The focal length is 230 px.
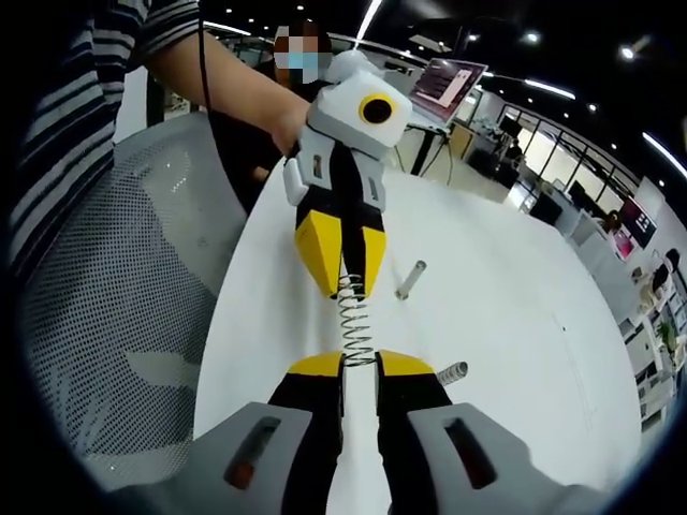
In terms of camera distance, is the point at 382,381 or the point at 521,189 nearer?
the point at 382,381

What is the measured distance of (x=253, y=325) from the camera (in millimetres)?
204

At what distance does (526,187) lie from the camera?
4.181 meters

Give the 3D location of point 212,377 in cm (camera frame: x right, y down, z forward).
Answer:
(-12.5, 10.8, 15.3)

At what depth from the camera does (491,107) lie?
13.648ft

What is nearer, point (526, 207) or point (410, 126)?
point (410, 126)

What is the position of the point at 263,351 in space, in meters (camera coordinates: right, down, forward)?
(-0.082, 0.089, 0.187)

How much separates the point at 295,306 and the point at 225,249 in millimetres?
131

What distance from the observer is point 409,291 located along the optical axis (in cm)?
26.6

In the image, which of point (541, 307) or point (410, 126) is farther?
point (410, 126)

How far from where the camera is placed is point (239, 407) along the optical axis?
14.3 centimetres

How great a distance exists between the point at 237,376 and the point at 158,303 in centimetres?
10.4

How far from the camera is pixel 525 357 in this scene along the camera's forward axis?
0.238m

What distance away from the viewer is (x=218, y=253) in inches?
10.11

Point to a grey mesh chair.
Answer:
(119, 300)

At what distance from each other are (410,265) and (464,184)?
3.728 m

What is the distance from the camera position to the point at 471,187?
3.401 metres

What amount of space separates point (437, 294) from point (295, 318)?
0.188 metres
